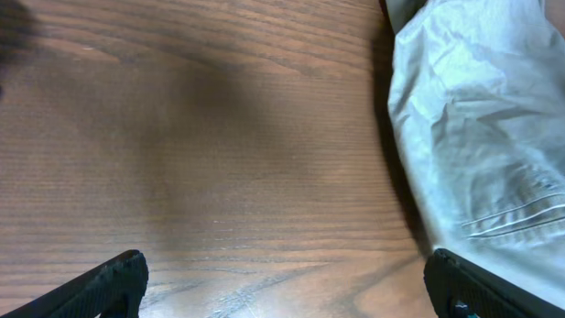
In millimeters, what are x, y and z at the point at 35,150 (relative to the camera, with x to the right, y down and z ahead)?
(-183, -6, 222)

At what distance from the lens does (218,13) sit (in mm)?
283

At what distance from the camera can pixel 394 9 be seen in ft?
1.082

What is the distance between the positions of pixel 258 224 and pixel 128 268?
6.91 inches

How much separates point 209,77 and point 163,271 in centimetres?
16.7

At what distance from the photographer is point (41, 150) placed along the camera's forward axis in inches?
8.76

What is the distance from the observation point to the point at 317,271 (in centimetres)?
26.3

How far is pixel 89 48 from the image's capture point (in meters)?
0.245

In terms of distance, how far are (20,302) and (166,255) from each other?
9.4 centimetres

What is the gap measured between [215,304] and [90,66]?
217 millimetres

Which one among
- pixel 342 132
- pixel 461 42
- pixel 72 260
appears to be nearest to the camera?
pixel 72 260

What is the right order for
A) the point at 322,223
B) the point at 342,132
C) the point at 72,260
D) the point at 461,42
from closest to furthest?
the point at 72,260 < the point at 322,223 < the point at 342,132 < the point at 461,42

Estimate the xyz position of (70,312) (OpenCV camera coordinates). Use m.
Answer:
(-0.045, 0.032, 0.063)

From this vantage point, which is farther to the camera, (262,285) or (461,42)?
(461,42)

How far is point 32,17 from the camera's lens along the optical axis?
9.39 inches

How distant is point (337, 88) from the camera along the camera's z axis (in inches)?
11.97

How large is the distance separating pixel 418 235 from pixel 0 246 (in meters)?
0.344

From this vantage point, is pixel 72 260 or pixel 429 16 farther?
pixel 429 16

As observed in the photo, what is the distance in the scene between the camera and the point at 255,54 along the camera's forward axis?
0.285 m

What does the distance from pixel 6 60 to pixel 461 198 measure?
0.401 meters

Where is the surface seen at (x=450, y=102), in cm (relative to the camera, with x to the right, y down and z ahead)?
(18.3, -6.2, 31.9)

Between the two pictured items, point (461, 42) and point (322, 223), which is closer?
point (322, 223)

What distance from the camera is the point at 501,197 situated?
0.904 feet
